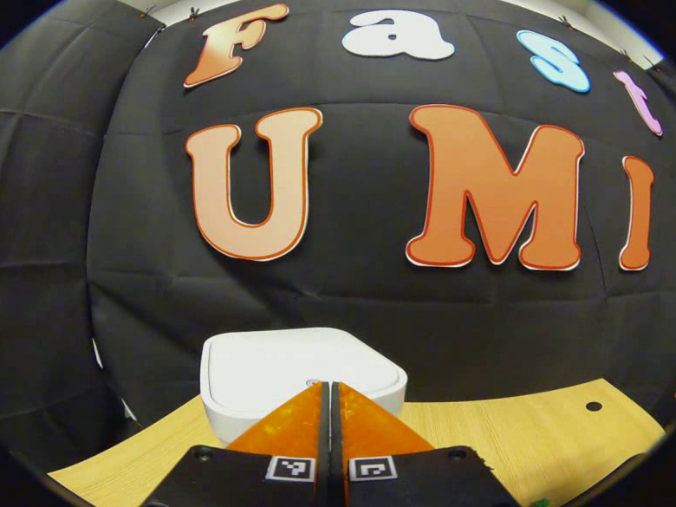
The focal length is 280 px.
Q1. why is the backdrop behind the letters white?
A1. It isn't, the backdrop is black.

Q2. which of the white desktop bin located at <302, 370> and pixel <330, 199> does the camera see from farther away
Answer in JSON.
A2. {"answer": "pixel <330, 199>"}

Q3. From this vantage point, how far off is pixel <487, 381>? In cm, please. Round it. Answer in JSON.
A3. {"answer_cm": 49}

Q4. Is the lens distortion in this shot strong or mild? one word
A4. Strong

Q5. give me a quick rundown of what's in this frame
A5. A gripper with two orange fingers and small black-and-white markers points at a rounded white box-like object on a light wood table. Behind it hangs a creased black backdrop with big cutout letters reading "Fast UMI". The view is wide-angle, with dark corners.

